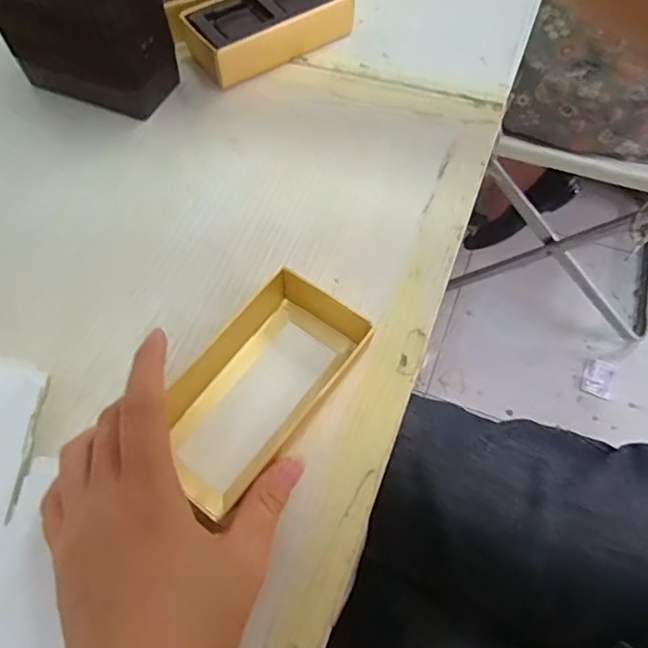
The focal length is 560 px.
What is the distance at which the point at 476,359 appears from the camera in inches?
42.77

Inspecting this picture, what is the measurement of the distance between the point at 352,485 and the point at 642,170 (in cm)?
69.8

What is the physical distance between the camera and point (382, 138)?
380mm

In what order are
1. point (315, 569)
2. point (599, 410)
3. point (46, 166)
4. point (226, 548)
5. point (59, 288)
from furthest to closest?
point (599, 410)
point (46, 166)
point (59, 288)
point (315, 569)
point (226, 548)

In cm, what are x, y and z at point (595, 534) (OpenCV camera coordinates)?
(17.6, 13.7, 38.4)

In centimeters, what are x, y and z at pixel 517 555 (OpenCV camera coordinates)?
(12.3, 14.9, 37.6)

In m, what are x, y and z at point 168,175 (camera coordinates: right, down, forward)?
(-0.106, -0.102, 0.376)

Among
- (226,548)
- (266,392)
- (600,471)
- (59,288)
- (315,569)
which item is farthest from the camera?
(600,471)

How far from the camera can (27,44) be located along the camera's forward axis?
363 millimetres

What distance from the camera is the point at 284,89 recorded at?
402 mm

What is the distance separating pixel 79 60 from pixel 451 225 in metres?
0.262

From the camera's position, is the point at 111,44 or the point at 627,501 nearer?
the point at 111,44

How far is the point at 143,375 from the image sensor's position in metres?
0.222

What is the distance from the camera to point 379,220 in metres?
0.346

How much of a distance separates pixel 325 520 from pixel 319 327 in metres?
0.098

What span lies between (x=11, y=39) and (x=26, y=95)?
4.2cm

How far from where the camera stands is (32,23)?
34.3 cm

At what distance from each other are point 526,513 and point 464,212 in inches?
7.87

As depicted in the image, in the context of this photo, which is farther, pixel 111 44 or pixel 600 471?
pixel 600 471

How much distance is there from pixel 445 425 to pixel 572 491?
0.306 ft

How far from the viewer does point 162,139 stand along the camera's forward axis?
389 millimetres

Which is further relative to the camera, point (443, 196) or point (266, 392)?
point (443, 196)

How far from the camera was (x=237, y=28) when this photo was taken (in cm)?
39.4
